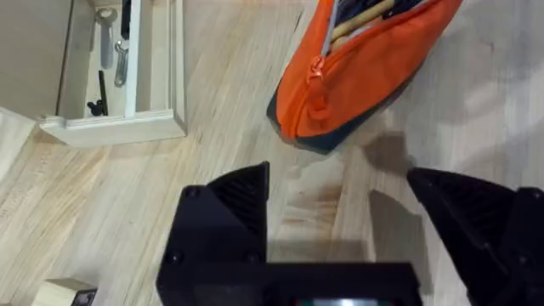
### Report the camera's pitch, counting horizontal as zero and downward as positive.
70°

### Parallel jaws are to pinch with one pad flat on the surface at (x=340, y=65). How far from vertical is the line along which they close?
67°

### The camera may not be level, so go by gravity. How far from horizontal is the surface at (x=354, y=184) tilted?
0°

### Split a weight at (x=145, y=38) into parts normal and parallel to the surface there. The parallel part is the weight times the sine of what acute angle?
89°

